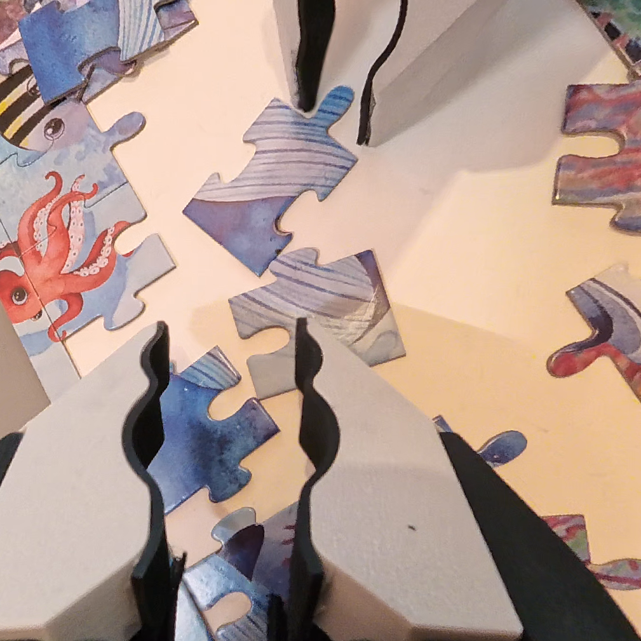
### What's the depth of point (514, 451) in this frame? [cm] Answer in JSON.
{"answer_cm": 15.4}

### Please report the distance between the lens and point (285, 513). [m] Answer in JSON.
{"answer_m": 0.151}

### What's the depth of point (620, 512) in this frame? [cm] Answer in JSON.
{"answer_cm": 15.1}

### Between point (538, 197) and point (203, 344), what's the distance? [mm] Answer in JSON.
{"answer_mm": 108}

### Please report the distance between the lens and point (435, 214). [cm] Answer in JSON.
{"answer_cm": 16.7}

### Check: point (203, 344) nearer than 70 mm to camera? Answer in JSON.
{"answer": false}

